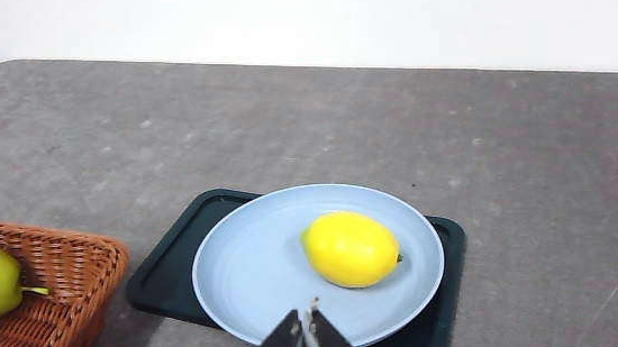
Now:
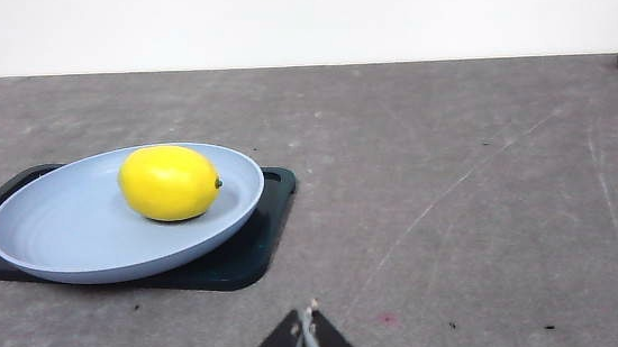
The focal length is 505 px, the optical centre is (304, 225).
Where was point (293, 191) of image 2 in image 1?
[462, 249]
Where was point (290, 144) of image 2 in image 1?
[450, 182]
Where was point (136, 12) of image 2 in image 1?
[285, 8]
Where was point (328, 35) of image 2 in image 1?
[485, 39]
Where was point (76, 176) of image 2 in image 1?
[254, 216]
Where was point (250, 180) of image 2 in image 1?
[423, 241]
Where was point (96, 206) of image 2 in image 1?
[274, 250]
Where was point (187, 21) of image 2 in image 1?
[335, 19]
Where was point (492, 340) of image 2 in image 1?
out of view
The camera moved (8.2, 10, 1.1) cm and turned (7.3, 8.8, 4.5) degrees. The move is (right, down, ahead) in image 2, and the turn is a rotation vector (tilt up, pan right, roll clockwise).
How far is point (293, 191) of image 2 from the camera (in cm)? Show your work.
In image 1: (462, 249)
Lens distortion: small
Corrected for the turn = (462, 249) rotated by (-7.3, -8.8, -4.5) degrees = (385, 303)
Parallax in y = 303 - 191 = 112 px
Pixels from centre = 303 - 225 = 78 px
Depth = (focal length * move down - pixels from centre * move ahead) / parallax = (505 * 10 - 78 * 1.1) / 112 = (5050 - 85.8) / 112 = 4964.2 / 112 = 44.3 cm
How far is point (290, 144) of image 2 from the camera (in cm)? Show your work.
In image 1: (450, 182)
Lens distortion: small
Corrected for the turn = (450, 182) rotated by (-7.3, -8.8, -4.5) degrees = (367, 239)
Parallax in y = 239 - 144 = 95 px
Pixels from centre = 239 - 225 = 14 px
Depth = (focal length * move down - pixels from centre * move ahead) / parallax = (505 * 10 - 14 * 1.1) / 95 = (5050 - 15.4) / 95 = 5034.6 / 95 = 53.0 cm
